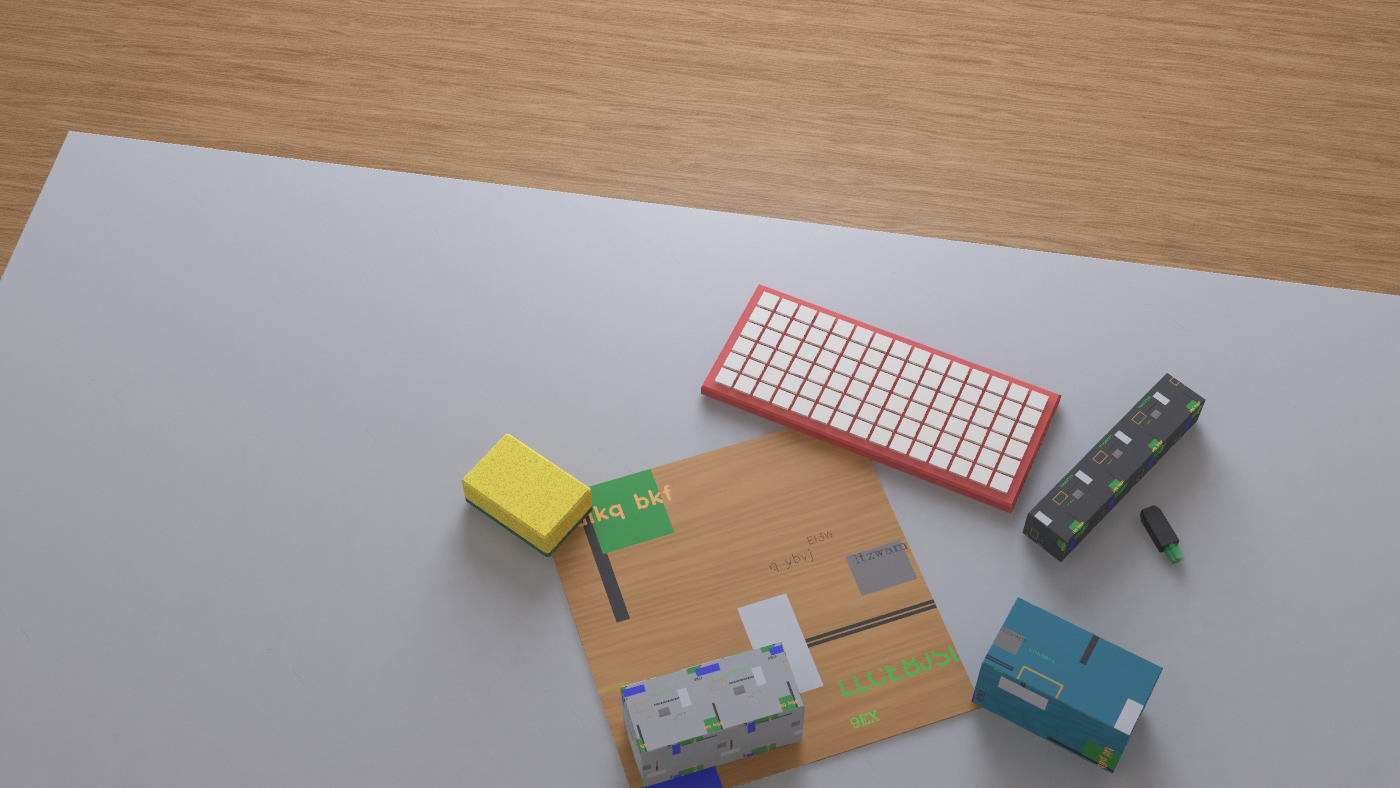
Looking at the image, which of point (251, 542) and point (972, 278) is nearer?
point (251, 542)

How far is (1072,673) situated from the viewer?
4.862 ft

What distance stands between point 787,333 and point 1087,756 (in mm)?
475

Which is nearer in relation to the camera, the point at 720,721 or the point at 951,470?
the point at 720,721

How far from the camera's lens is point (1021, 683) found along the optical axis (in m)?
1.48

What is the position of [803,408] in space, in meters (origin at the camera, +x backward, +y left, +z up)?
(-1.694, -0.093, -0.013)

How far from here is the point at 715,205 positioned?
2.95 meters

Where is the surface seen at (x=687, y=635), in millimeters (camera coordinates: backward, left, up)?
(-1587, 11, -204)

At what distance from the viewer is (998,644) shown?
149.6 centimetres

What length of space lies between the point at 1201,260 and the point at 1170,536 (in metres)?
1.35

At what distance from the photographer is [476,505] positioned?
165.1 centimetres

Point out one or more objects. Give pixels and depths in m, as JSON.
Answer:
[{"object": "box", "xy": [712, 713], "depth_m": 1.473}]

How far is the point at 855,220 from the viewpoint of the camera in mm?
2929

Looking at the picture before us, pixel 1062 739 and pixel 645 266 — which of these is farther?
pixel 645 266

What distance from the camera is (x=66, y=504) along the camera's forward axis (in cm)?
166.4

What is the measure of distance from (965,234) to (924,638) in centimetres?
142.1

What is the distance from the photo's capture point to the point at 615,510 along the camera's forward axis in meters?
1.65

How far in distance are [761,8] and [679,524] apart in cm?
172.2
